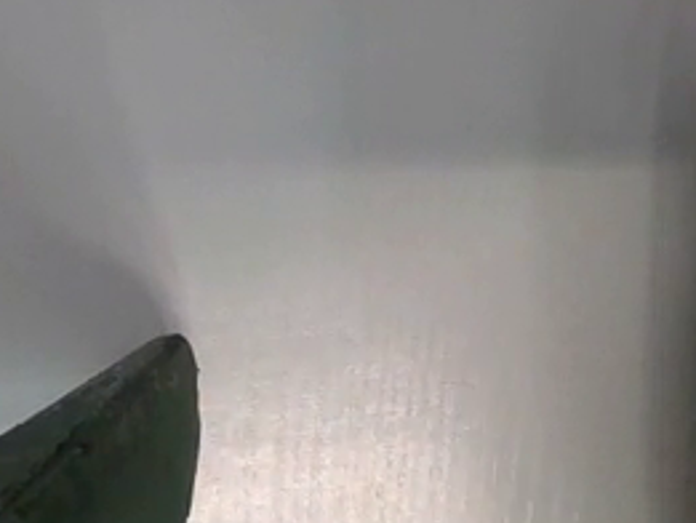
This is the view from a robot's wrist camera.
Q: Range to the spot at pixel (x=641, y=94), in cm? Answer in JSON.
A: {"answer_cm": 16.5}
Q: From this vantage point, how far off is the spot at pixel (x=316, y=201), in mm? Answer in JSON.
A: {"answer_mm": 154}
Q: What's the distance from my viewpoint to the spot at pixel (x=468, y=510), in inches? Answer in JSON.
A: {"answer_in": 7.1}
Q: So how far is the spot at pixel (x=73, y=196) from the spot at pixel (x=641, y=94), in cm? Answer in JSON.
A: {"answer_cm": 8.0}
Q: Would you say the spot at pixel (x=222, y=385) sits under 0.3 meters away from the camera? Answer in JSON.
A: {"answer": true}
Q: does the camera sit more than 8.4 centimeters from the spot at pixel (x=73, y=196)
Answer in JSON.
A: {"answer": true}
